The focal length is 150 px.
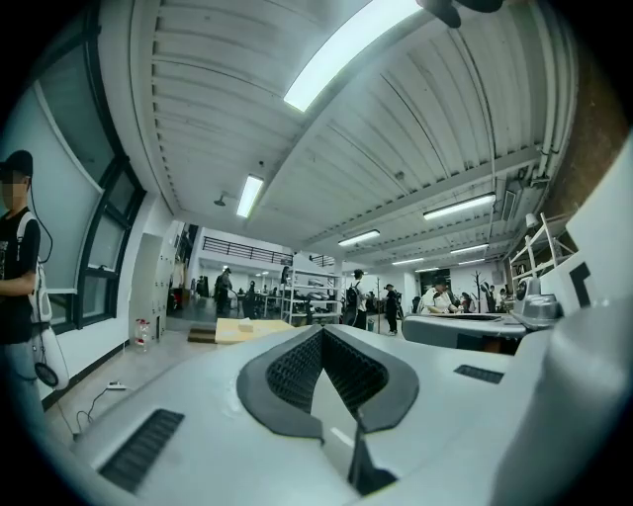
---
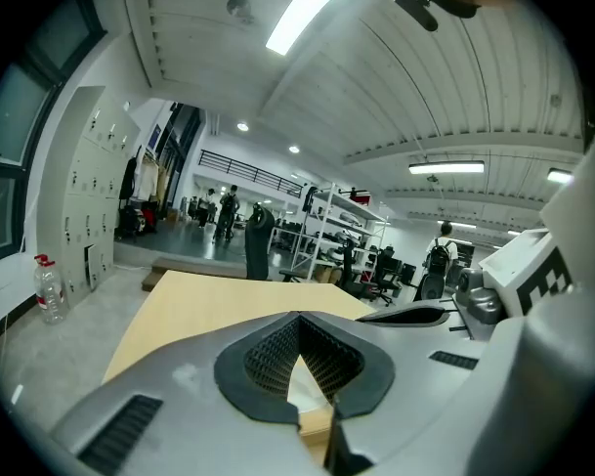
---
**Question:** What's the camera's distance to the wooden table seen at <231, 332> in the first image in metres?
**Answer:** About 1.33 metres from the camera.

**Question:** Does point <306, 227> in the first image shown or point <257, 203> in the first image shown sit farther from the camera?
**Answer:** It's point <306, 227> in the first image shown.

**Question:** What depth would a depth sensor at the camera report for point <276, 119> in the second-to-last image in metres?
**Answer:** 1.17 metres, roughly.

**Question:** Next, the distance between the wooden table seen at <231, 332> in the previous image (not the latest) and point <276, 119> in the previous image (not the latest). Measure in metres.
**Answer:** Close to 2.23 metres.

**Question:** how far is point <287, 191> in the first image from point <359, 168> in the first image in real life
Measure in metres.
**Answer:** Somewhere around 1.20 metres.

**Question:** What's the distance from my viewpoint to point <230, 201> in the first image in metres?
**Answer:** 2.57 metres from the camera.

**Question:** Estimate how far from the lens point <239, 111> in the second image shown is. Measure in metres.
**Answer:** Around 1.75 metres.

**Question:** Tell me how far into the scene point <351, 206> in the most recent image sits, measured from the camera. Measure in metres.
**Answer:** Somewhere near 2.79 metres.

